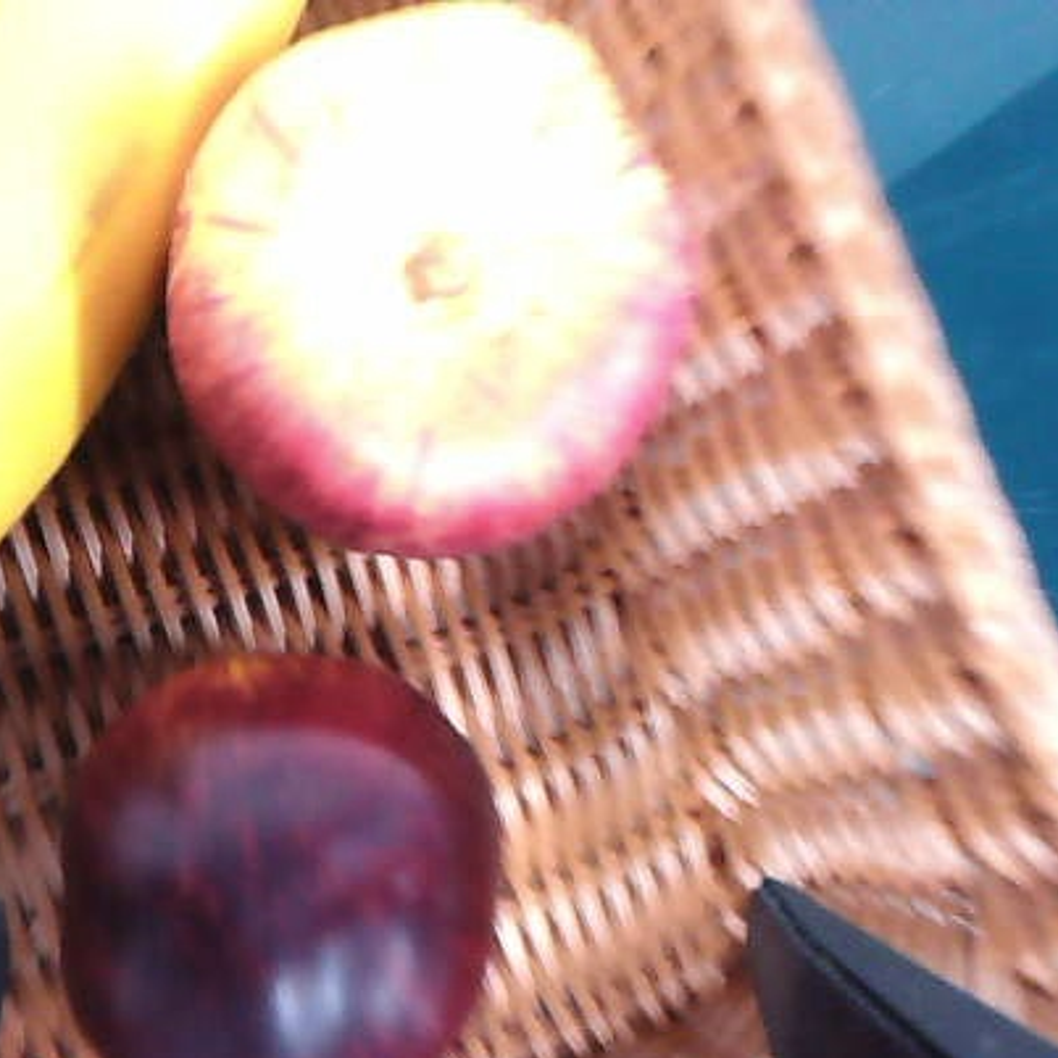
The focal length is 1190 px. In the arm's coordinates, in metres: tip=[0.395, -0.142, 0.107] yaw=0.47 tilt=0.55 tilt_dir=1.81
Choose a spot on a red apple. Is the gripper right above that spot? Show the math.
Red apple: pixel (430, 275)
Where the gripper would land: (382, 915)
Error right in the picture ≈ 0.005 m
Error up in the picture ≈ 0.072 m
Picture right, in the arm's axes = (cos(yaw), sin(yaw)) = (cos(0.47), sin(0.47)) = (0.892, 0.453)
Picture up, in the arm's axes = (-sin(yaw), cos(yaw)) = (-0.453, 0.892)
Move = error right · picture right + error up · picture up = 0.005 · (0.892, 0.453) + 0.072 · (-0.453, 0.892) = (-0.028, 0.066) m
Target = tip + move = (0.395, -0.142) + (-0.028, 0.066) = (0.367, -0.076) m
Distance to move = √((-0.028)² + 0.066²) = 0.072 m
Lined up (within 0.02 m)? 0.072 ≥ 0.02, so no
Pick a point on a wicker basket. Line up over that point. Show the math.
Wicker basket: pixel (788, 664)
Where the gripper would land: (382, 915)
Error right in the picture ≈ 0.068 m
Error up in the picture ≈ 0.035 m
Picture right, in the arm's axes = (cos(yaw), sin(yaw)) = (cos(0.47), sin(0.47)) = (0.892, 0.453)
Picture up, in the arm's axes = (-sin(yaw), cos(yaw)) = (-0.453, 0.892)
Move = error right · picture right + error up · picture up = 0.068 · (0.892, 0.453) + 0.035 · (-0.453, 0.892) = (0.045, 0.062) m
Target = tip + move = (0.395, -0.142) + (0.045, 0.062) = (0.440, -0.080) m
Distance to move = √(0.045² + 0.062²) = 0.077 m
Lined up to begin with (within 0.02 m)? 0.077 ≥ 0.02, so no
